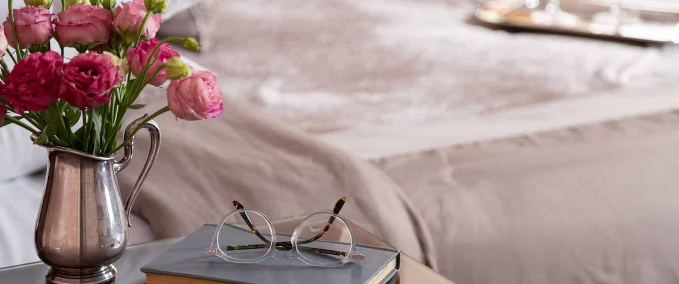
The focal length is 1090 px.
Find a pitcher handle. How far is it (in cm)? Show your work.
Location: (149, 160)
Edge pixels: (128, 226), (149, 121)
Size in pixels = √((149 - 128)² + (226 - 121)²) = 107 px
True size ≈ 10.1 cm
Distance = focal length · true size / size in pixels = 1090 · 10.1 / 107 = 102.9 cm
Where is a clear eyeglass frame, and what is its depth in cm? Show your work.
Location: (287, 245)
Edge pixels: (212, 238), (354, 243)
Size in pixels = √((354 - 212)² + (243 - 238)²) = 142 px
True size ≈ 13.6 cm
Distance = focal length · true size / size in pixels = 1090 · 13.6 / 142 = 104.4 cm
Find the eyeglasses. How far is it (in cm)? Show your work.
Location: (289, 245)
Edge pixels: (213, 236), (354, 240)
Size in pixels = √((354 - 213)² + (240 - 236)²) = 141 px
True size ≈ 13.7 cm
Distance = focal length · true size / size in pixels = 1090 · 13.7 / 141 = 105.9 cm
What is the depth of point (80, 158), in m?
0.970
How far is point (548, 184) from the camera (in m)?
1.500
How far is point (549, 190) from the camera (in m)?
1.488
